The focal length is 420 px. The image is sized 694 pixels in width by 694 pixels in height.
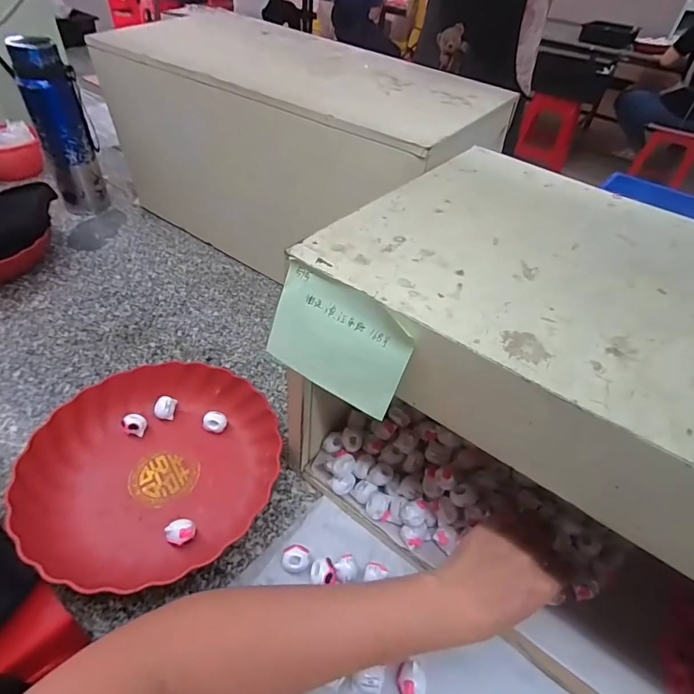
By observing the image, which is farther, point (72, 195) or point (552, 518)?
point (72, 195)

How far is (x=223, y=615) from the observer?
277mm

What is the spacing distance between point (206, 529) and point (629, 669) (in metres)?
0.395

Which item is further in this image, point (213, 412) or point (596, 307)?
point (213, 412)

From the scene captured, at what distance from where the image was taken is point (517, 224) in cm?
33.1

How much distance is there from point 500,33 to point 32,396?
1.185 m

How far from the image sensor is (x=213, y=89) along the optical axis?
586 millimetres

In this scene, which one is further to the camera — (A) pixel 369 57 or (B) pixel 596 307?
(A) pixel 369 57

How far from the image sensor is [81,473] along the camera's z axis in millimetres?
439

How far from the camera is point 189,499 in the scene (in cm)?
44.2

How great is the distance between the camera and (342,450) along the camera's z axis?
439 millimetres

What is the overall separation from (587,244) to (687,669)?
36.3cm

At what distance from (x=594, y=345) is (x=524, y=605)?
209mm

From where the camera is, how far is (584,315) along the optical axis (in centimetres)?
25.0

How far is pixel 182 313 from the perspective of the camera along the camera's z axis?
2.149ft

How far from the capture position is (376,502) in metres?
0.418

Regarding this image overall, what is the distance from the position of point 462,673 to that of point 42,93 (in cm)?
98.7

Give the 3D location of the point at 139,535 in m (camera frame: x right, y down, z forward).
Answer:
(-0.202, 0.183, 0.413)

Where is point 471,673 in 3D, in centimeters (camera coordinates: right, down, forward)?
(10.4, 27.3, 35.5)

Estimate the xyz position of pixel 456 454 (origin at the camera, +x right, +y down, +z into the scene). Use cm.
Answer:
(11.1, 10.8, 43.0)

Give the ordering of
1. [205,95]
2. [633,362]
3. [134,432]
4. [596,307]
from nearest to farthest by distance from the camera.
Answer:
[633,362], [596,307], [134,432], [205,95]

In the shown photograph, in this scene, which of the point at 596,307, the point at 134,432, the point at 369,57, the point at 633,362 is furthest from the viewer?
the point at 369,57

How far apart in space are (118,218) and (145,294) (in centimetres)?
27.4
